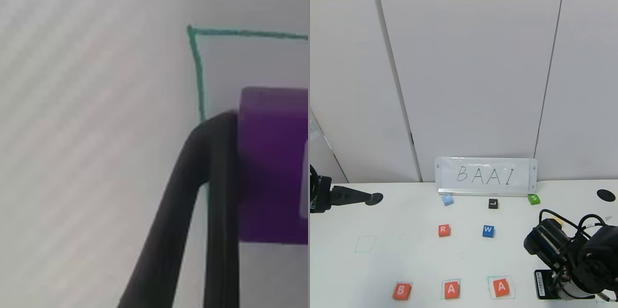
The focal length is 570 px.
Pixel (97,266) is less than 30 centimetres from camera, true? Yes.
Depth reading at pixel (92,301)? 15.0 centimetres.
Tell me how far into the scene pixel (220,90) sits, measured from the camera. 12.0 centimetres.
